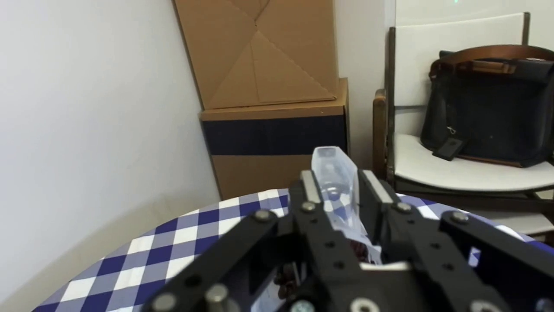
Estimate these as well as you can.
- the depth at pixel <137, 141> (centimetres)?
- Pixel <137, 141> appears at a camera distance of 89.7 centimeters.
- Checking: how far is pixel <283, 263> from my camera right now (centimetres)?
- From the viewpoint of this photo, pixel <283, 263> is 12.2 centimeters away.
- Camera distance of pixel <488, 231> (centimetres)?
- From the lens, pixel <488, 231> is about 11.3 centimeters away.
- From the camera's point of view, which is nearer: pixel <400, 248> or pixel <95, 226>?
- Measured from the camera, the closer of pixel <400, 248> and pixel <95, 226> is pixel <400, 248>.
